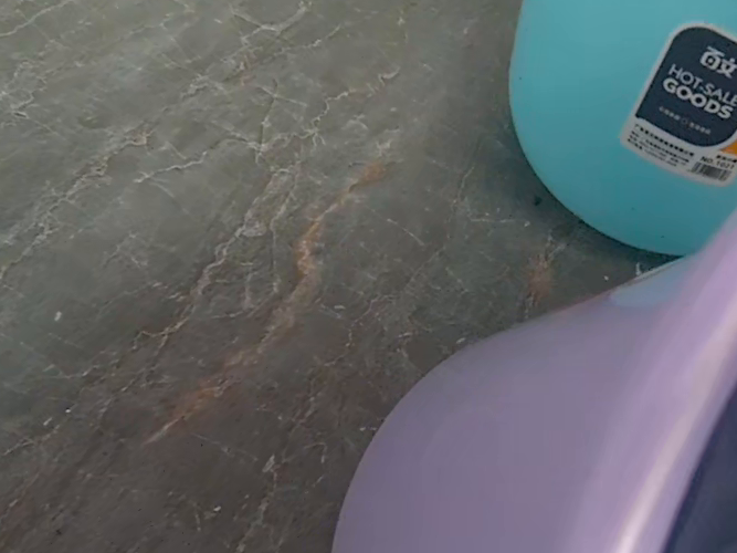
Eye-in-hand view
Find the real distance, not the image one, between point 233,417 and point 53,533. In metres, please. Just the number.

0.071

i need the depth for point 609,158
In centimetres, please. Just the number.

32.3

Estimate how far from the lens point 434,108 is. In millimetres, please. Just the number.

416

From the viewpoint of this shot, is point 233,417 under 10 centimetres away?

nope

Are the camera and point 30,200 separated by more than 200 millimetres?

yep

